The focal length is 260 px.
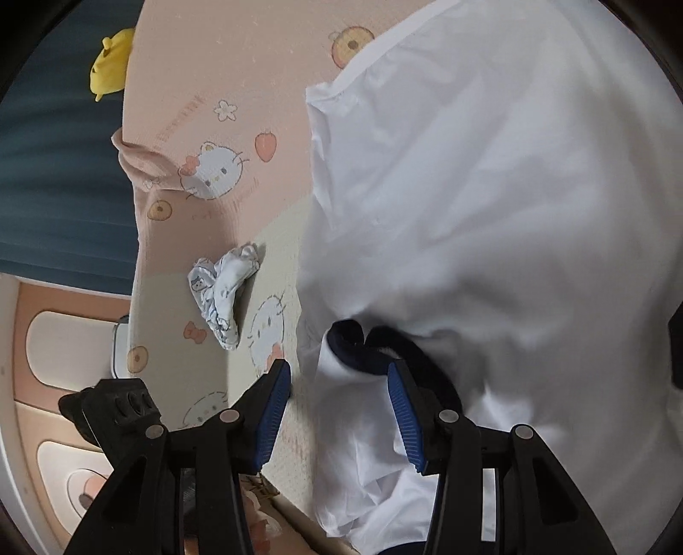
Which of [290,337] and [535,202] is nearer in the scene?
[535,202]

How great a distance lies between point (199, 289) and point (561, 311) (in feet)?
1.816

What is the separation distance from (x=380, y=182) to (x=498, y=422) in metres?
0.169

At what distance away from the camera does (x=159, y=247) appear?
46.0cm

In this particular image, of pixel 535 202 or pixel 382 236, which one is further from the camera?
pixel 382 236

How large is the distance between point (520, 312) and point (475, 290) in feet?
0.077

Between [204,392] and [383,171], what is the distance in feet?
1.667

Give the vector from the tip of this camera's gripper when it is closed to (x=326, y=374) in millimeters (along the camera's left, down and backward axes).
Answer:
(10, 8, -20)

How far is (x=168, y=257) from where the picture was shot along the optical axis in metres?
0.472

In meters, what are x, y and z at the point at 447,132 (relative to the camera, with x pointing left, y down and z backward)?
(-0.065, -0.102, -0.130)

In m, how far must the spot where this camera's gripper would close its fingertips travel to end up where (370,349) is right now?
0.019

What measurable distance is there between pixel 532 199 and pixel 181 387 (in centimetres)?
57.9

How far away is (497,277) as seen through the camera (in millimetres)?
100

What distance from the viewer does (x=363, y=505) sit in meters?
0.140

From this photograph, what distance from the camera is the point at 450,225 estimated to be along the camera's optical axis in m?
0.124

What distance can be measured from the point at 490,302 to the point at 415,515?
0.124 metres

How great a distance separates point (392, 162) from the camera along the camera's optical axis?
17.2 cm

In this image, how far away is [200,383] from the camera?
0.463m

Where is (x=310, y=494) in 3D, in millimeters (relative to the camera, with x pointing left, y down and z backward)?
(31, 196, -208)

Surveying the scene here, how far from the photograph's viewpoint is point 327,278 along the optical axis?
0.603 ft

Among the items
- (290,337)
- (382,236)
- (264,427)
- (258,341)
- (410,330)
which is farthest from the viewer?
(258,341)

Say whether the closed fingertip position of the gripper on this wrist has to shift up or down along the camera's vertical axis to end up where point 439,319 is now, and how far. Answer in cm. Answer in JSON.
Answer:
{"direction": "up", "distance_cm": 2.6}

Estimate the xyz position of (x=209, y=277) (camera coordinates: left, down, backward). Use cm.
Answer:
(26.5, -4.0, -48.4)

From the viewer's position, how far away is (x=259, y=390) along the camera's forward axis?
3.71 inches

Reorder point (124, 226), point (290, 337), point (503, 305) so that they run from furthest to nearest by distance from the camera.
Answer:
point (124, 226) > point (290, 337) > point (503, 305)

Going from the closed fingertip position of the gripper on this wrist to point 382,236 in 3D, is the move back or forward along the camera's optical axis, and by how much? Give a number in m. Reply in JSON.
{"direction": "forward", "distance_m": 0.042}

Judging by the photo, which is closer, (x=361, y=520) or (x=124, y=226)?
(x=361, y=520)
